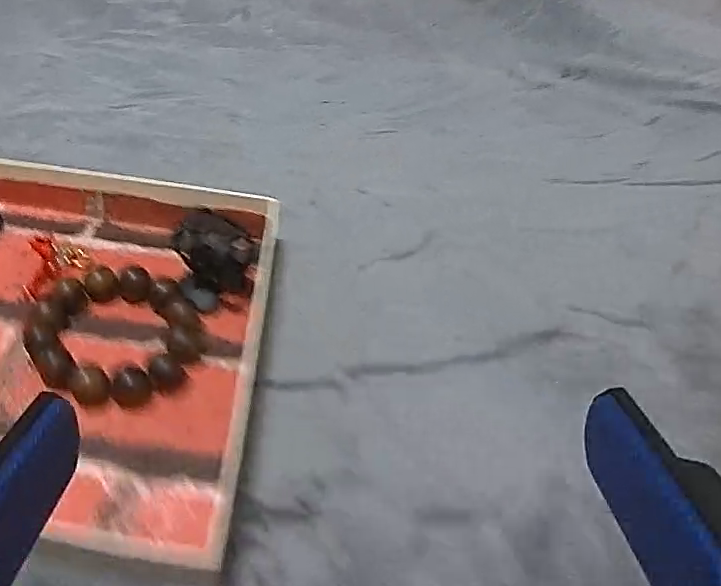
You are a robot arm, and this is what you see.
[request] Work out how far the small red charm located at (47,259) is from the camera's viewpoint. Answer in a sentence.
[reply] It's about 33.2 cm away.
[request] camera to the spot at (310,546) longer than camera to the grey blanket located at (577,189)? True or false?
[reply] false
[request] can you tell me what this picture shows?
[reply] a brown beaded bracelet and a dark object sit in a shallow tray with a red brick pattern on a grey surface, with two blue gripper fingers at the bottom edges.
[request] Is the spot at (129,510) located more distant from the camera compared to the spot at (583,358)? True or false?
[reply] false
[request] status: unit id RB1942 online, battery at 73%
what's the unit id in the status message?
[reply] it's RB1942
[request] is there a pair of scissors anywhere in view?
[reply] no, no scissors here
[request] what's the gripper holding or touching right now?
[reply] it doesn't look like it's holding anything, the fingers are open and apart.
